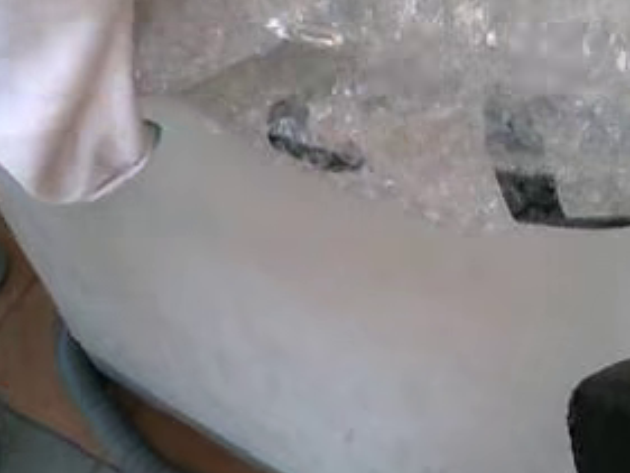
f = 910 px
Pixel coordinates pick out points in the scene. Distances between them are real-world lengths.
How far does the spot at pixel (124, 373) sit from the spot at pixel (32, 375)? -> 12.3 cm
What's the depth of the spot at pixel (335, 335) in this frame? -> 46.0 cm
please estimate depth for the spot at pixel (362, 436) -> 57.0 cm
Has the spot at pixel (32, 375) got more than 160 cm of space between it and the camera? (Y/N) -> N
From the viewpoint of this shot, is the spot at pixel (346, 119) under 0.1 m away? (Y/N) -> N
